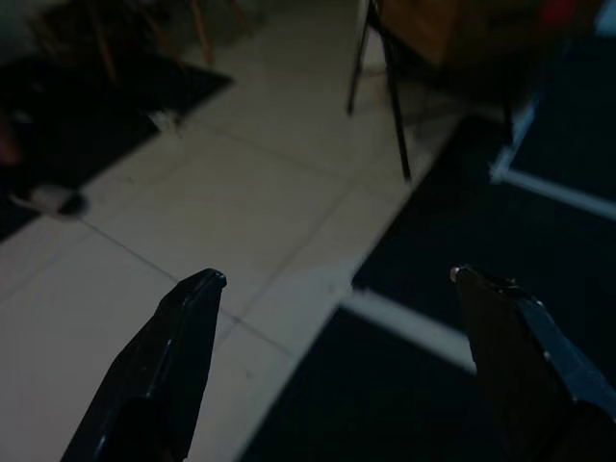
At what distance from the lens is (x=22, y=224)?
1.163m

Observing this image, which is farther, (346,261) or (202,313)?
(346,261)

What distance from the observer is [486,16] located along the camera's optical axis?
83.8 cm

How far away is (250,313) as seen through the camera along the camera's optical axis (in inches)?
37.40

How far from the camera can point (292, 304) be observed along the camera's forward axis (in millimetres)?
961

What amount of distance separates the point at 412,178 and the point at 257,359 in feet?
2.296

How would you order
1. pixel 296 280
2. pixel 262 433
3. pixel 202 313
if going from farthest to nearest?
pixel 296 280
pixel 262 433
pixel 202 313

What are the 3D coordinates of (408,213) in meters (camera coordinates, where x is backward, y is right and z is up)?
(-1.113, 0.271, 0.041)

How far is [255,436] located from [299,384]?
0.131 metres

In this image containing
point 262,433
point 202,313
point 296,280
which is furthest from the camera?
point 296,280

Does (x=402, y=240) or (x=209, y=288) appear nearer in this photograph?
(x=209, y=288)

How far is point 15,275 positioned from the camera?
1.032m

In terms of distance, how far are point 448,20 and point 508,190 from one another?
0.532 metres

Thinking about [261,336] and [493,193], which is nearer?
[261,336]

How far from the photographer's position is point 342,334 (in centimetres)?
90.1

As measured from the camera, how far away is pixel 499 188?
115.6 cm

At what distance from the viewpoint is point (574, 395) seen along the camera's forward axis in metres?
0.063

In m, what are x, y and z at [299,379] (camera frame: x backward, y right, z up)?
(-0.841, -0.026, -0.324)

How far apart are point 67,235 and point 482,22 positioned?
1193 millimetres

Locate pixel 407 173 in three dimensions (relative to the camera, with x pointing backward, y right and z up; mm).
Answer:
(-1206, 291, 165)

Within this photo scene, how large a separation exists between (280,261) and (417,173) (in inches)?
20.12

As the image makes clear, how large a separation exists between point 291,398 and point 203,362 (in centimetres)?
80.0

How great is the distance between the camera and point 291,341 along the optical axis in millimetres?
904
